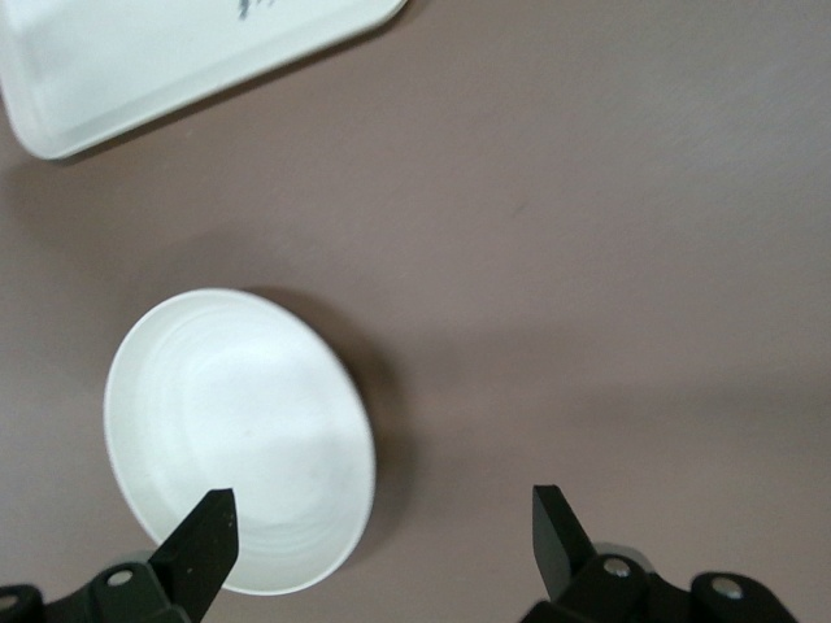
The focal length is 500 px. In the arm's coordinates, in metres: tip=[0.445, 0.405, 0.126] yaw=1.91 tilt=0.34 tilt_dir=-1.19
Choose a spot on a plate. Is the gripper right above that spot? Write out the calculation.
Plate: pixel (229, 395)
Where the gripper would land: (470, 393)
Gap right in the picture ≈ -0.158 m
Gap up in the picture ≈ -0.013 m
Picture right, in the arm's axes = (cos(yaw), sin(yaw)) = (cos(1.91), sin(1.91)) = (-0.333, 0.943)
Picture up, in the arm's axes = (-sin(yaw), cos(yaw)) = (-0.943, -0.333)
Move = gap right × picture right + gap up × picture up = -0.158 × (-0.333, 0.943) + (-0.013) × (-0.943, -0.333) = (0.065, -0.145) m
New position = tip + move = (0.445, 0.405) + (0.065, -0.145) = (0.510, 0.260) m
Distance to move = √(0.065² + (-0.145)²) = 0.159 m
Lined up (within 0.02 m)? 0.159 ≥ 0.02, so no
